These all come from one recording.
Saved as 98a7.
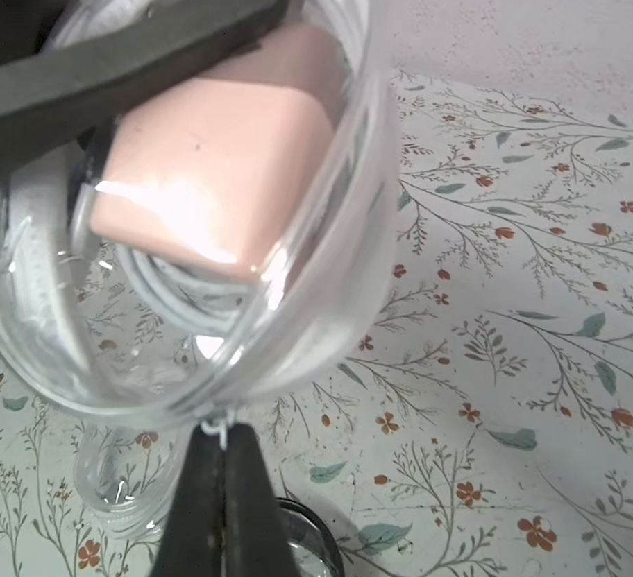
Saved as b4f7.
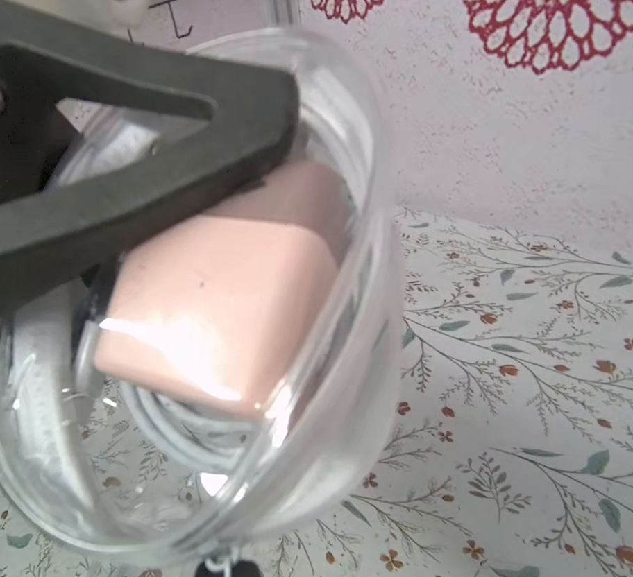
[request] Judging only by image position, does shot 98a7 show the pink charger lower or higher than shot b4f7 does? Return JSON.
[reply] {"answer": "higher"}
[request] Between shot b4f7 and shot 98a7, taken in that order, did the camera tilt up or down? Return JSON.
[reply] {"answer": "down"}
